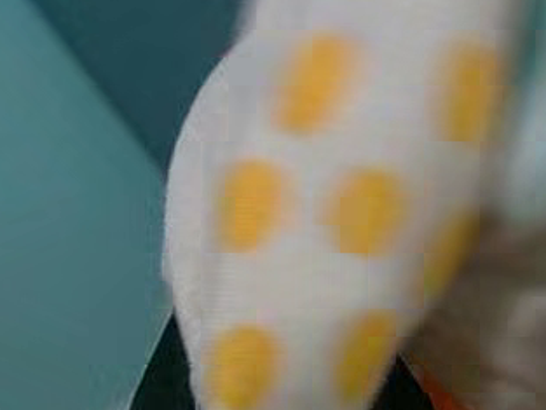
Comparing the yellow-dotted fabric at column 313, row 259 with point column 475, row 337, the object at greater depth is point column 475, row 337.
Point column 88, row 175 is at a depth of 89.1 centimetres.
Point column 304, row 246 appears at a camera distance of 6.4 centimetres.
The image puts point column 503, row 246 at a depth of 7.9 centimetres.
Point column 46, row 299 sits 95.5 centimetres from the camera.
